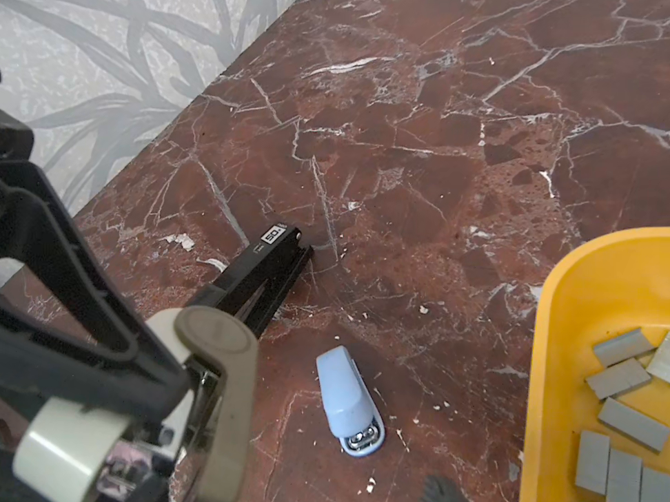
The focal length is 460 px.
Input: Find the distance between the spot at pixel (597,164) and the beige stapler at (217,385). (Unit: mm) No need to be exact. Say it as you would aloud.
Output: three hundred forty-three millimetres
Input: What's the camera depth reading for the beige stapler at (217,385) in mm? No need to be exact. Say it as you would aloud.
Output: one hundred twelve millimetres
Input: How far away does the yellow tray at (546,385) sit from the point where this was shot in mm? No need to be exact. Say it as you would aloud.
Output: two hundred twenty-four millimetres
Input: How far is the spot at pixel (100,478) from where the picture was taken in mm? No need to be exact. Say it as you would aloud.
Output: eighty-eight millimetres
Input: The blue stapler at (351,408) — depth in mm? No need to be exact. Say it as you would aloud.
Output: two hundred seventy millimetres
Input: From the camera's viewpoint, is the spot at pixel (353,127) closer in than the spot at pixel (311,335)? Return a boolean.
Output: false
